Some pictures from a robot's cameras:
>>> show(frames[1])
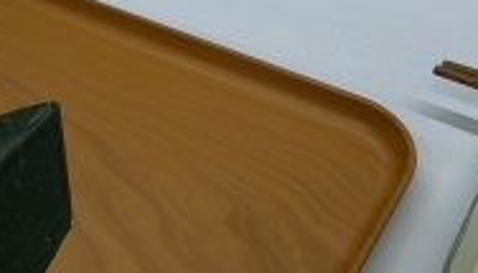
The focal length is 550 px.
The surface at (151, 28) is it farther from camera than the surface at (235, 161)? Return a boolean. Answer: True
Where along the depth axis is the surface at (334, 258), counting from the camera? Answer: 19.3 cm
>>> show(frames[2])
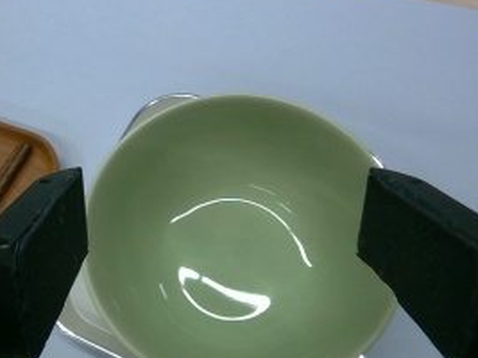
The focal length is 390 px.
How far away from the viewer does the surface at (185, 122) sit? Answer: 17.7 cm
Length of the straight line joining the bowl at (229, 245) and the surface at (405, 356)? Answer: 9.5 cm
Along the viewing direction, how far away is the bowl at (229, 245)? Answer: 20.2 cm
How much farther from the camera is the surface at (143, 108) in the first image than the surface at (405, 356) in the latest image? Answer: 6.3 cm
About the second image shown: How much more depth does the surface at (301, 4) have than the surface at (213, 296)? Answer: 11.9 cm
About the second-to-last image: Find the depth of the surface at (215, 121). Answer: 24.7 cm
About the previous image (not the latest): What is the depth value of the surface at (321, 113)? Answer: 24.7 cm
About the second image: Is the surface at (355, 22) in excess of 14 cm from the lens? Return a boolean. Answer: True
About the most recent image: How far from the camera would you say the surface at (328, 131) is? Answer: 17.3 cm
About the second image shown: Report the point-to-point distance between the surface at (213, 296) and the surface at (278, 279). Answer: 3.3 cm
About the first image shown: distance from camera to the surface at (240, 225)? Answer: 20.5 cm
